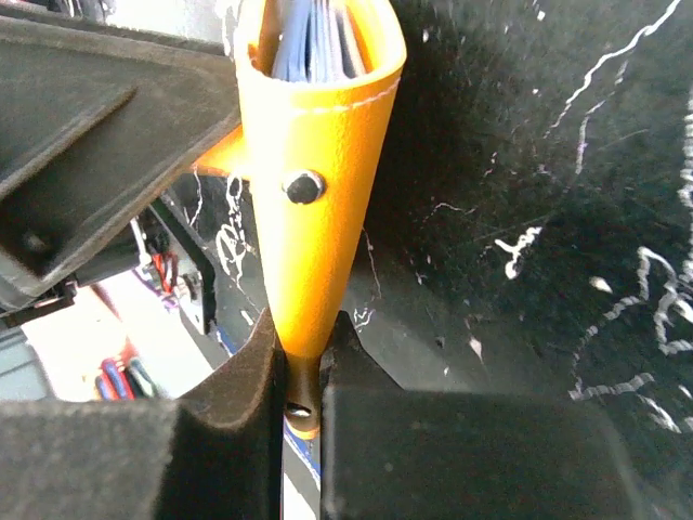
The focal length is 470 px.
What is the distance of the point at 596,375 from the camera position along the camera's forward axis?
0.351 feet

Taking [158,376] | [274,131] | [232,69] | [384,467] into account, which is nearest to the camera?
[384,467]

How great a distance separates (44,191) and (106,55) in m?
0.037

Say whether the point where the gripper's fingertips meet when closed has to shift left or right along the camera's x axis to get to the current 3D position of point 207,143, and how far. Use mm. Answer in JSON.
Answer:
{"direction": "left", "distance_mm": 25}

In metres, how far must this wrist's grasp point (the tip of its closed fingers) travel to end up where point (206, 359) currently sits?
0.249

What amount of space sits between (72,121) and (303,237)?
72mm

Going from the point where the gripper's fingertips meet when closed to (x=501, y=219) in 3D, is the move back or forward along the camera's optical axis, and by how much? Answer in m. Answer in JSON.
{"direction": "back", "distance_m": 0.037}

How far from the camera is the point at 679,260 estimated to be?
0.086m

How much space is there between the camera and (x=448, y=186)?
0.395 feet

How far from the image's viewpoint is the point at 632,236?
9.0 centimetres

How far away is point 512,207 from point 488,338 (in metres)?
0.039

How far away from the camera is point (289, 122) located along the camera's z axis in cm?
6.6

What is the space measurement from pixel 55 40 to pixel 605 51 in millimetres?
113

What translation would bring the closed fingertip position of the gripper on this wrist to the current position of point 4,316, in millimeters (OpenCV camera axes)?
(-189, 14, 119)

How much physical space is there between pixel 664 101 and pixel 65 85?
0.123 m

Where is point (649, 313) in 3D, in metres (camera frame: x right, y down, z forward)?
(0.060, 0.011, 0.093)

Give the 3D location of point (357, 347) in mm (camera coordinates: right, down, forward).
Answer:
(2, 20, 107)

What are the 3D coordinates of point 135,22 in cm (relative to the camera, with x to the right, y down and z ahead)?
(-10.8, -12.2, 23.7)

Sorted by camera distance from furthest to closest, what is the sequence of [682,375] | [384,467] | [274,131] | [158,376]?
[158,376] > [682,375] > [274,131] > [384,467]

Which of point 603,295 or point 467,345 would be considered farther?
point 467,345

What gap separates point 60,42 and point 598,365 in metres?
0.141

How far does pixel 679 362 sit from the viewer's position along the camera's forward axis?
0.092 meters

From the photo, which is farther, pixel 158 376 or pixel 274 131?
pixel 158 376

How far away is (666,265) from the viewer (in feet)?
0.288

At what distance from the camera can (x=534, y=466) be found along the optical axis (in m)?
0.030

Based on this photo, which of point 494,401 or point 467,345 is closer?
point 494,401

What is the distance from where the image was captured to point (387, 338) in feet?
0.543
